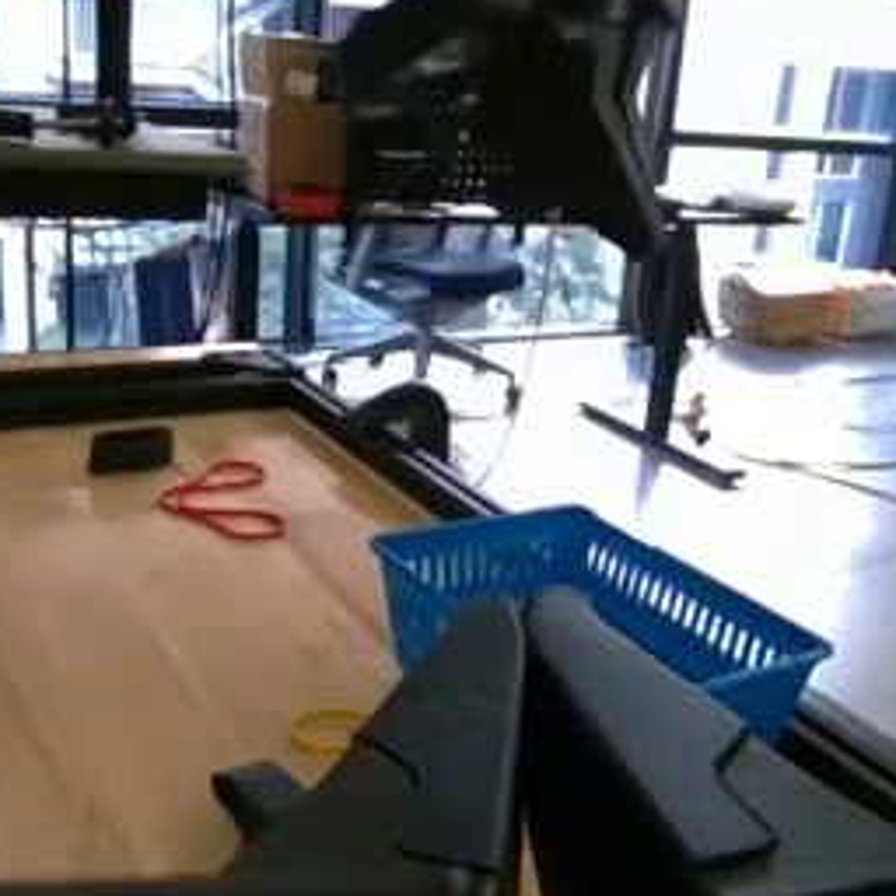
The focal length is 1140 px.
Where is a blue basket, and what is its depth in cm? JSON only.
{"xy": [740, 638], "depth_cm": 43.5}
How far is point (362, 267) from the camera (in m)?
3.433
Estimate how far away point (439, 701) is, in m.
0.078
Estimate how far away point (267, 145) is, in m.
2.143
